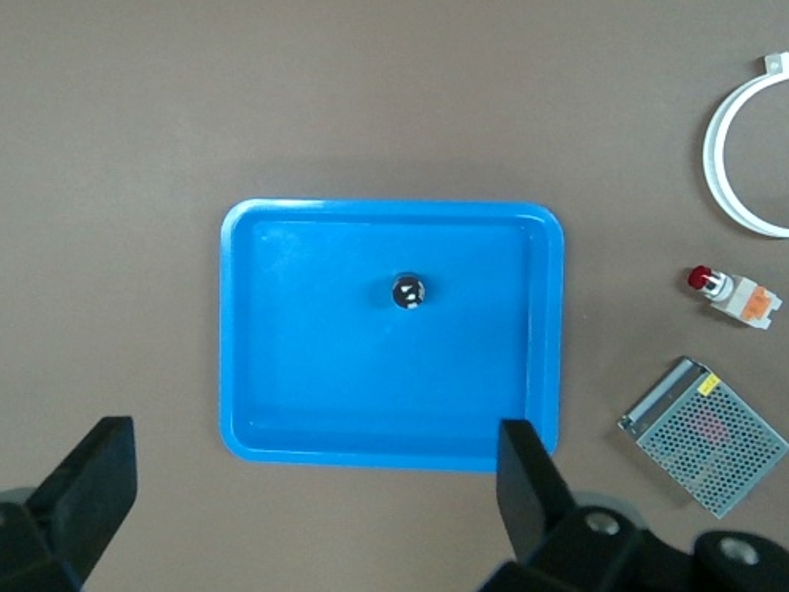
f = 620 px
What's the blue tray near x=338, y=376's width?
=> 33.2 cm
